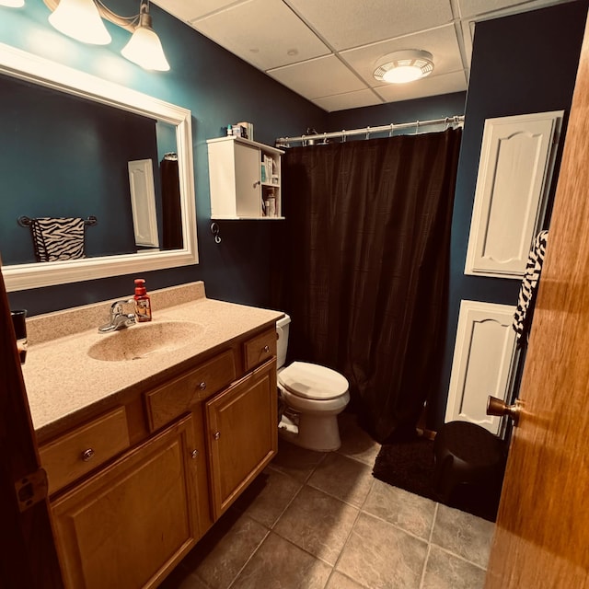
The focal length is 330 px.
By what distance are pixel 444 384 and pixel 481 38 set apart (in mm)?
1807

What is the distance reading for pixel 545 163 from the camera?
1515mm

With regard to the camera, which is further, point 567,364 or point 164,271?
point 164,271

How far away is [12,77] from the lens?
112 centimetres

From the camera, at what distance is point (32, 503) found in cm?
44

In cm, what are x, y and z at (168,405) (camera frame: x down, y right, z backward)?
(36, -41, -108)

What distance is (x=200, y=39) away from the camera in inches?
66.7

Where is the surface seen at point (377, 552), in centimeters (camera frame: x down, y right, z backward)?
(109, 35, -138)

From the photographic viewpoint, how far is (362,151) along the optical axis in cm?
200

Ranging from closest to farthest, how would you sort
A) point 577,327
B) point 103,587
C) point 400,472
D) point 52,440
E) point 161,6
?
point 577,327 < point 52,440 < point 103,587 < point 161,6 < point 400,472

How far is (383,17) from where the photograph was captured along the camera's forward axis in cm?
155

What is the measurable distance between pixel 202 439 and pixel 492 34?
2227mm

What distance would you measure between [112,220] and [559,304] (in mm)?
1575

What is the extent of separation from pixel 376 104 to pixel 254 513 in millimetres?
3029

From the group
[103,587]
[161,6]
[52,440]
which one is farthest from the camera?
[161,6]

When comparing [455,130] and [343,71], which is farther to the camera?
[343,71]

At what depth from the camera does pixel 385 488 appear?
5.63 feet

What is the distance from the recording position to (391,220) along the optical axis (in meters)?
1.96

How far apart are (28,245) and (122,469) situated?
2.85ft

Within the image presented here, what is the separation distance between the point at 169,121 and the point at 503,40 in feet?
5.36

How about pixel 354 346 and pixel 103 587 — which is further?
pixel 354 346

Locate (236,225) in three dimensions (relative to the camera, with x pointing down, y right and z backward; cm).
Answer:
(-44, -37, -207)

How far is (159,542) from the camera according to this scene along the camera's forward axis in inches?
43.5
